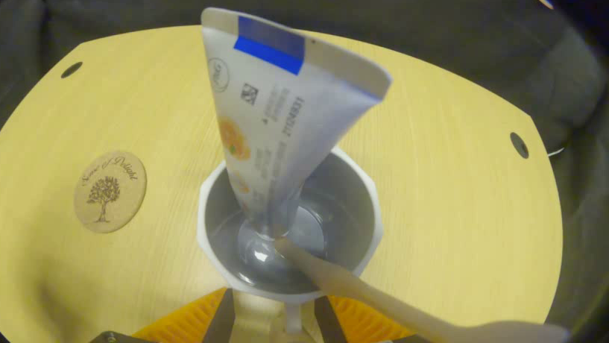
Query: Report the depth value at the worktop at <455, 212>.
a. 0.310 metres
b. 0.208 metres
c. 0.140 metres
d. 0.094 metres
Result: b
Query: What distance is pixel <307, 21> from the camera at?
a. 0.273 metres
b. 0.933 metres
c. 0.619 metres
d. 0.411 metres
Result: d
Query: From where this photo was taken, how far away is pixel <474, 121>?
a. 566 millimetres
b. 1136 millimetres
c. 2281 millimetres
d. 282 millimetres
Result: d
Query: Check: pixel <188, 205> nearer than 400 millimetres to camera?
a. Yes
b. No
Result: a
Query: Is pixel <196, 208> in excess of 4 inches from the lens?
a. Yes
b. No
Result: a
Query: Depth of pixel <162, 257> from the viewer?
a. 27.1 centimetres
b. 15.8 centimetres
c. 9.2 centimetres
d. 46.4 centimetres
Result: b
